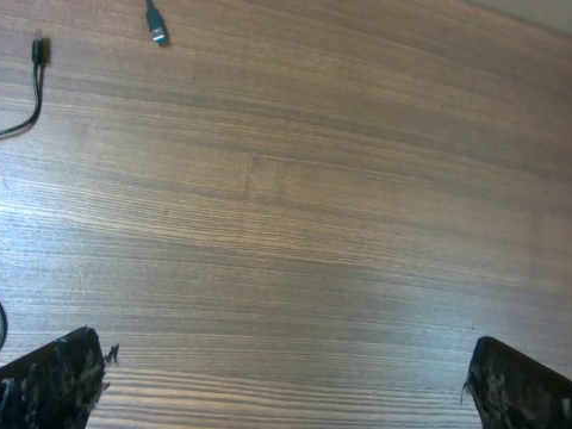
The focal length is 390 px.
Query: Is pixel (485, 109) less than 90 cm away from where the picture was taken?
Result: Yes.
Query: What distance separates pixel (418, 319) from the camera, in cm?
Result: ~42.4 cm.
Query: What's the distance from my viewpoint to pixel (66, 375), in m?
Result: ~0.081 m.
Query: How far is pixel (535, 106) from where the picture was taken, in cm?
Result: ~52.5 cm.
